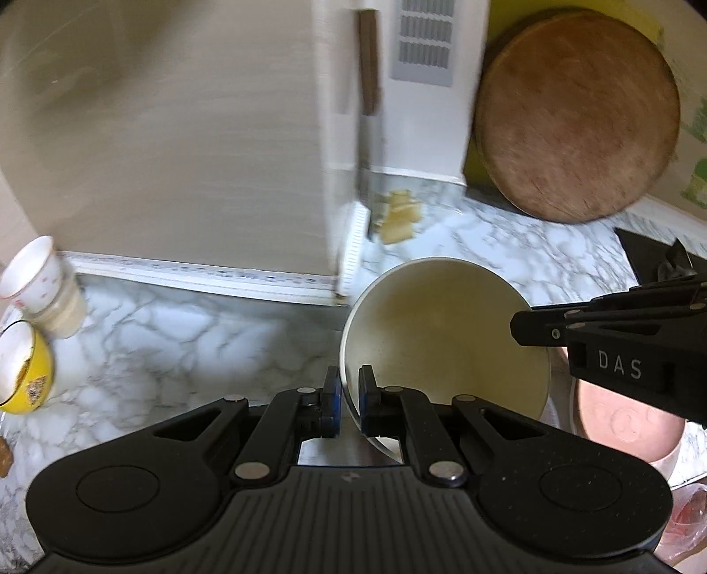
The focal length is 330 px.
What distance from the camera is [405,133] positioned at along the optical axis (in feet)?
1.387

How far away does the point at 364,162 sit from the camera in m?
0.370

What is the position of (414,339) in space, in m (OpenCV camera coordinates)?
(0.038, 0.027, 0.193)

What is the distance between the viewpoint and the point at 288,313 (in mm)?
357

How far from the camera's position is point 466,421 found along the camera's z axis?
81 mm

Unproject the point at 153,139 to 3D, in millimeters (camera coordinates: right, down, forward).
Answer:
(-159, -125, 212)

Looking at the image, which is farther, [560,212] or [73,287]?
[560,212]

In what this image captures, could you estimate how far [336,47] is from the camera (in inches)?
7.16

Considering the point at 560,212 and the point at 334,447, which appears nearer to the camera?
the point at 334,447

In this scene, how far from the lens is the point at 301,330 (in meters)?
0.366

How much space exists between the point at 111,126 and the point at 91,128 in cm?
2.9

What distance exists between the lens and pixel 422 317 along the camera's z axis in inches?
7.55

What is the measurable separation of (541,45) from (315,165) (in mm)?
336

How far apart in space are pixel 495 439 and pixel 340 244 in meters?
0.283

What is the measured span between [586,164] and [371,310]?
46.6 centimetres

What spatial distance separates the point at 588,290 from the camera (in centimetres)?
40.3

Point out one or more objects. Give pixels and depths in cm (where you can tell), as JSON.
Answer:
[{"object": "round wooden board", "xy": [575, 128], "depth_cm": 34.7}, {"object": "beige box-like wall", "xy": [177, 146], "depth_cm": 21.6}, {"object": "pink plate", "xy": [628, 420]}, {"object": "cream bowl", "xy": [446, 340], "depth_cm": 19.3}]

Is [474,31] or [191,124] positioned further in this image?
[474,31]
